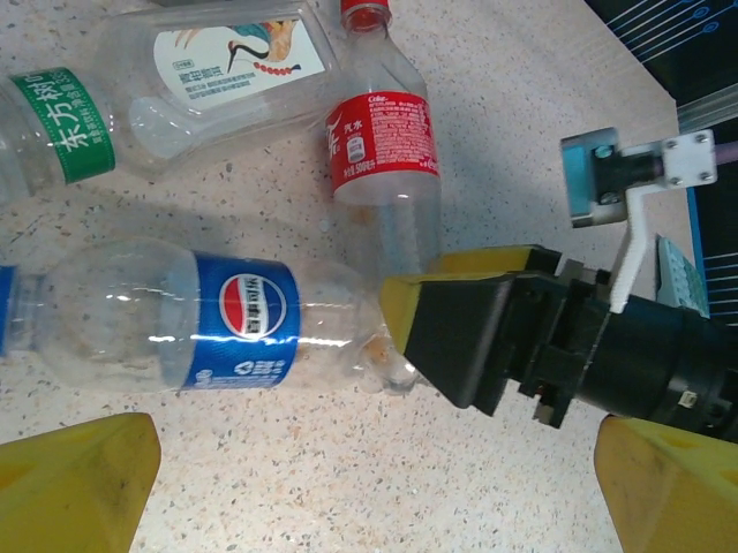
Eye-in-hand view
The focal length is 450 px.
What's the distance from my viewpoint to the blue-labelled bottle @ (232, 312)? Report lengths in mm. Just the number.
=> 166
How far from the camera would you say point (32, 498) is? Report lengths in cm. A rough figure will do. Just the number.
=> 6
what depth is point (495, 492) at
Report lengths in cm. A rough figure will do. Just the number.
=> 32
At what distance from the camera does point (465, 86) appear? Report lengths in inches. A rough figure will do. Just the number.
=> 15
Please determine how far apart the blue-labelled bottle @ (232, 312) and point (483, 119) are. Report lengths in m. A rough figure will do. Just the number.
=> 0.31
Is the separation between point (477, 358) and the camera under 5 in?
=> No.
